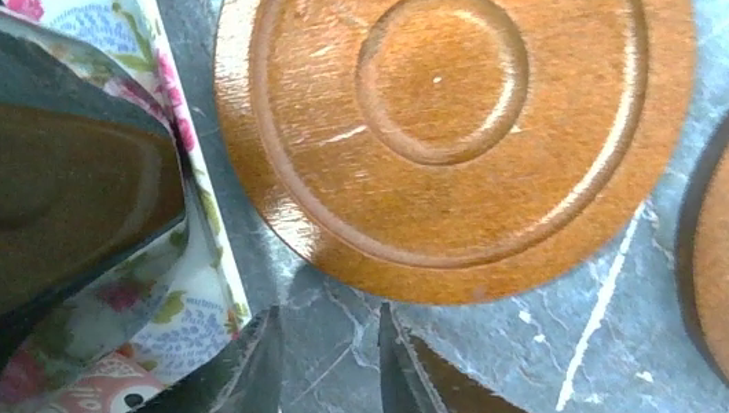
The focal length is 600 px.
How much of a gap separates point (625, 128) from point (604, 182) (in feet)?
0.04

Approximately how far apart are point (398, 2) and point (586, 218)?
0.07 m

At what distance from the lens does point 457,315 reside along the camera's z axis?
0.16m

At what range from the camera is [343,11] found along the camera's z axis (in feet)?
0.47

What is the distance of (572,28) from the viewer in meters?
0.14

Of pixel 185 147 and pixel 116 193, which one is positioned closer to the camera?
pixel 116 193

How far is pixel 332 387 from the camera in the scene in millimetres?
166

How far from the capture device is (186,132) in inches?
5.62

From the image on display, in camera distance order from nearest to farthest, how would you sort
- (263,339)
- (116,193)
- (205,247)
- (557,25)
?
(116,193) < (263,339) < (557,25) < (205,247)

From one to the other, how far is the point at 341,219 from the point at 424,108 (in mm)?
34

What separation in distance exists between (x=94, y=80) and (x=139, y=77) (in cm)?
4.6

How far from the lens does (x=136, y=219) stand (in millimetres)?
106

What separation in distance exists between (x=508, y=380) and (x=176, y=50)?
4.92 inches

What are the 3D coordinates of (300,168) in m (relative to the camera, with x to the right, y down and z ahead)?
(-0.016, -0.009, 0.149)

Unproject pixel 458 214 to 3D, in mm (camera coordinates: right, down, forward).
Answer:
(23, 2, 147)

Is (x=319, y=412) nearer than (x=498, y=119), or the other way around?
(x=498, y=119)

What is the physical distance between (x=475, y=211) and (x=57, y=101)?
9.5cm

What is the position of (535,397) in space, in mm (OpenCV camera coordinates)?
(46, 52, 160)

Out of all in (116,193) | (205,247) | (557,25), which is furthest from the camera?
(205,247)

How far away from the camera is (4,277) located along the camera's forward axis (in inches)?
2.56

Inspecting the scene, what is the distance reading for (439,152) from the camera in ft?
0.49

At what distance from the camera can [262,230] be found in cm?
16.2

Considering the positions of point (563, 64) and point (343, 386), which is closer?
point (563, 64)
